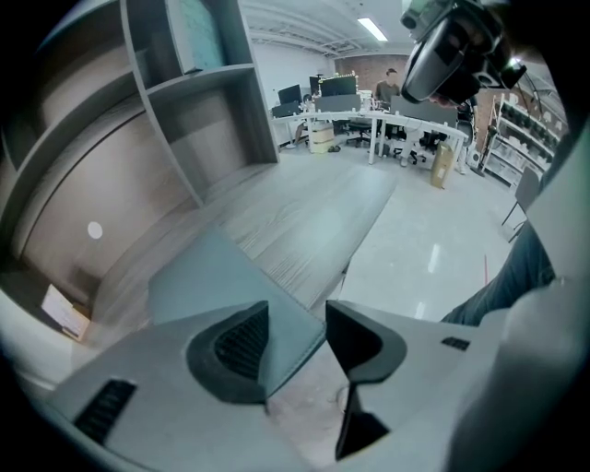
In this picture, how far from the camera is pixel 418,228? Answer in centimetres. Roughly is fine. 98cm
In this picture, how far from the camera is pixel 397,192? Answer in centimetres. Roughly is fine. 135cm
Order pixel 406,276 and pixel 300,131 by distance to the camera: which is closest? pixel 406,276
